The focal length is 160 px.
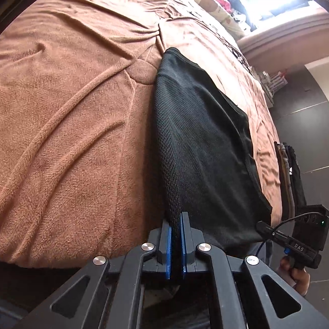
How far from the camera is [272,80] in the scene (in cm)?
121.1

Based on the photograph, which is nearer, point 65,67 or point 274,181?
point 65,67

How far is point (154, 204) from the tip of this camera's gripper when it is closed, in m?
0.021

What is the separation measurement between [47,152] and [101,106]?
6.7cm

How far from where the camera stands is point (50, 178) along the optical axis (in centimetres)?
8.6

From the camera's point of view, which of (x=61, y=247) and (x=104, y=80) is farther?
(x=104, y=80)

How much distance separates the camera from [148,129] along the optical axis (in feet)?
0.531

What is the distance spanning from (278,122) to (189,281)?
5.966 ft

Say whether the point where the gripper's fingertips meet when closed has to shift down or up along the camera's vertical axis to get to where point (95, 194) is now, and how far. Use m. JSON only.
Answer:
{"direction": "up", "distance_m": 0.022}

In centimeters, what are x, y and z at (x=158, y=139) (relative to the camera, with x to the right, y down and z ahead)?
(-0.5, -2.2, 13.2)

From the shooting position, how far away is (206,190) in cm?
16.7

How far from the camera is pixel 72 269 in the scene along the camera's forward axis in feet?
0.253

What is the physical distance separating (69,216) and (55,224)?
13 millimetres

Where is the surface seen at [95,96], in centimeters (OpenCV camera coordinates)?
(-6.8, -6.6, 13.0)

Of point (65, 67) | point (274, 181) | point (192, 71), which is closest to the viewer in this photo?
point (65, 67)

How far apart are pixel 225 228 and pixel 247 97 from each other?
1.661 ft

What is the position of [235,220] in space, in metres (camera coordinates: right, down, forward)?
(0.097, 0.076, 0.185)

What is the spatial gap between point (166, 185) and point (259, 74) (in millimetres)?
1736

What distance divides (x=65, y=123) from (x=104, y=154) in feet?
0.146

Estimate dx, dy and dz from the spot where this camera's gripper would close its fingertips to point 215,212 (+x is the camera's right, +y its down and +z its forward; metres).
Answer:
(0.052, 0.012, 0.040)

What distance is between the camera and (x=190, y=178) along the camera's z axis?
0.156 m

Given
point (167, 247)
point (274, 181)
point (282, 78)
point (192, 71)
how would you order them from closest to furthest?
point (167, 247), point (192, 71), point (274, 181), point (282, 78)

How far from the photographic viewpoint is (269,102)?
1.289 m

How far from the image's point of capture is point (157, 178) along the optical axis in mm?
149

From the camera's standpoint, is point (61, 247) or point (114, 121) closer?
point (61, 247)

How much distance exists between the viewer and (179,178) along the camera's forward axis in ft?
0.479

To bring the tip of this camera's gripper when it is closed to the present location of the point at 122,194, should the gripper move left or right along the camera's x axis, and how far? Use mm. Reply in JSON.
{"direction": "left", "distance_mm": 42}
